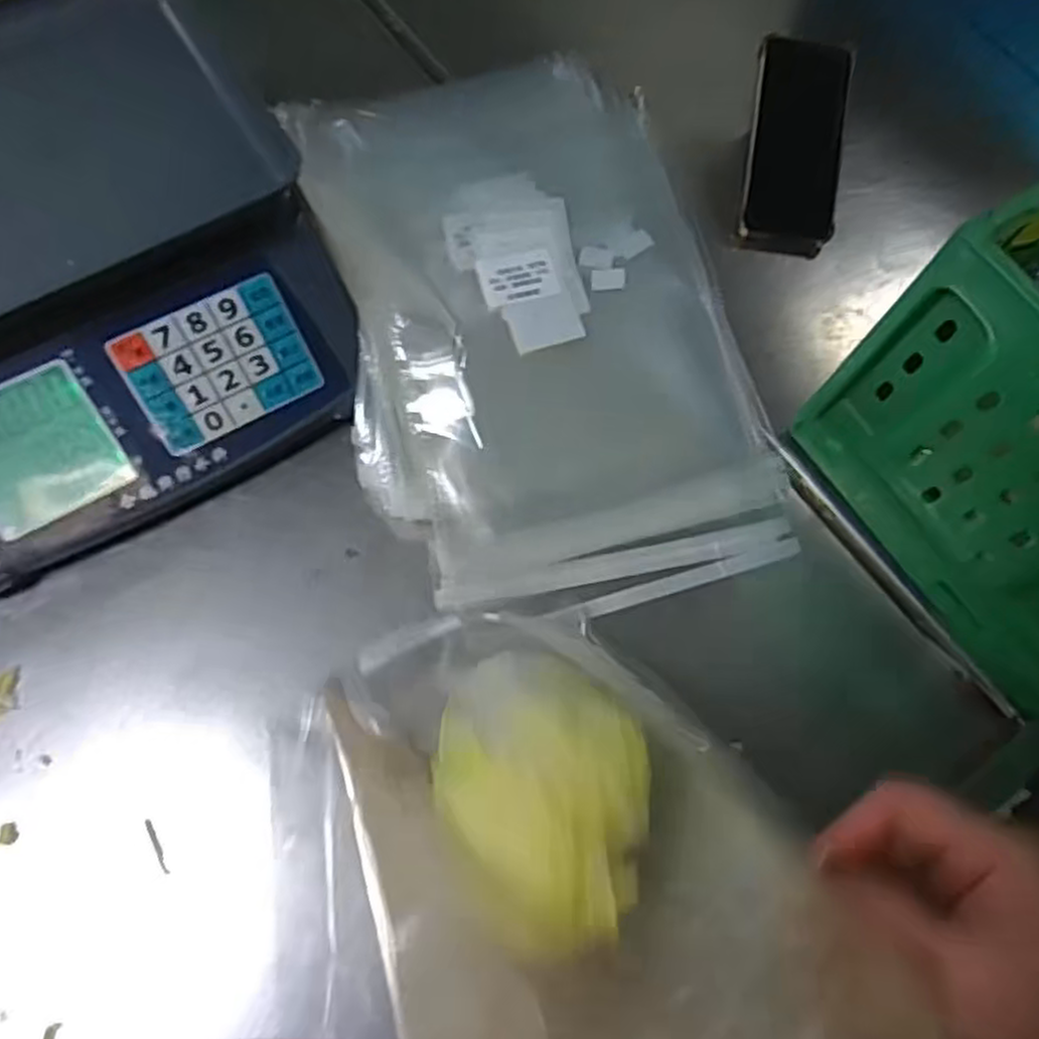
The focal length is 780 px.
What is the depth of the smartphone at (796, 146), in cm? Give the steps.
Edge pixels: (808, 40), (782, 254)
Real span parallel to the image plane ~ 17.6 cm
Apparent span = sqrt((808 - 782)**2 + (254 - 40)**2) = 216 px
Depth = focal length * real span / apparent span = 780 * 17.6 / 216 = 63.6 cm
